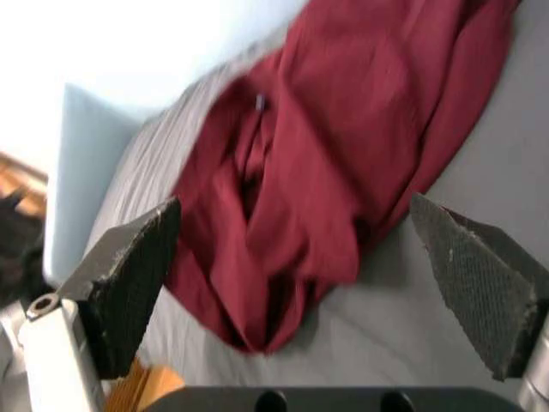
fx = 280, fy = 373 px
| viewer distance to pixel column 66, row 113 | 114 centimetres |
| pixel column 119, row 345 camera distance | 8 centimetres |
| measured distance pixel column 66, row 113 to pixel column 240, row 172 | 119 centimetres |
